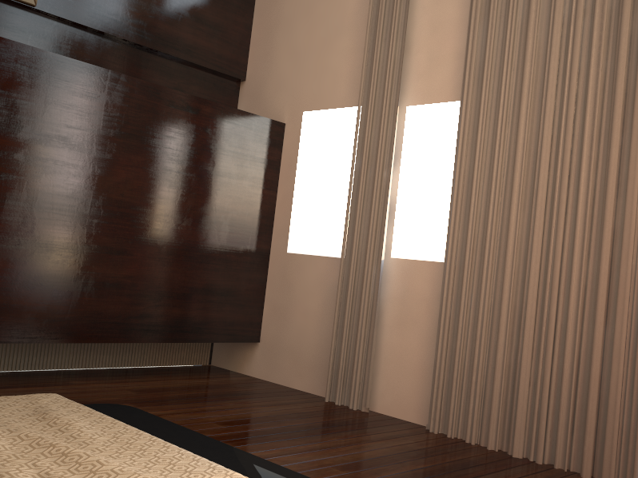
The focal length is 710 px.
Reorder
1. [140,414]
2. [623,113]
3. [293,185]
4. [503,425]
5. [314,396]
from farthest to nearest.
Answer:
[293,185] > [314,396] > [503,425] > [623,113] > [140,414]

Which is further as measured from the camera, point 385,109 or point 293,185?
point 293,185

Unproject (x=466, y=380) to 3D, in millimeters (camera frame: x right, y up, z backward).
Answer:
(894, -855, -4282)

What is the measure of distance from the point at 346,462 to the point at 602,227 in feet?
5.97

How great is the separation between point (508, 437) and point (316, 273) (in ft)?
6.31

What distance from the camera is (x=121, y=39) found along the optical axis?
5412mm

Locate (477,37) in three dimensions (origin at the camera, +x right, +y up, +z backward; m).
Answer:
(1.02, 1.29, -4.47)

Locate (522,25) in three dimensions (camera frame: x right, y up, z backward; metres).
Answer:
(1.24, 1.31, -4.25)

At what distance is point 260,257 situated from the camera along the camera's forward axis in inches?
223

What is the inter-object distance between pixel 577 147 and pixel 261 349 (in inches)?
117

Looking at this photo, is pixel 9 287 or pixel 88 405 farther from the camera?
pixel 9 287

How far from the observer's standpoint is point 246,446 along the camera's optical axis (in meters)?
3.61

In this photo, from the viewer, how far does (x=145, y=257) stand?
4950 millimetres

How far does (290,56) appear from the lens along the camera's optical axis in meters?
5.83

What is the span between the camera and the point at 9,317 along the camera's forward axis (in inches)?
170

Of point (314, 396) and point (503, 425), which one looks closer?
point (503, 425)

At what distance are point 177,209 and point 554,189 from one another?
8.56 ft

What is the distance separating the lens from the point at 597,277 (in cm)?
373

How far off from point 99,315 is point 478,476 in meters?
2.64

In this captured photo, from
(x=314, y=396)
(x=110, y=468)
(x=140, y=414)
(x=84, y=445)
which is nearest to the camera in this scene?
(x=110, y=468)

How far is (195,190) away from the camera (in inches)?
205

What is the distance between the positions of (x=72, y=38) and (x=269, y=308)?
249cm

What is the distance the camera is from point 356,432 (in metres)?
4.17
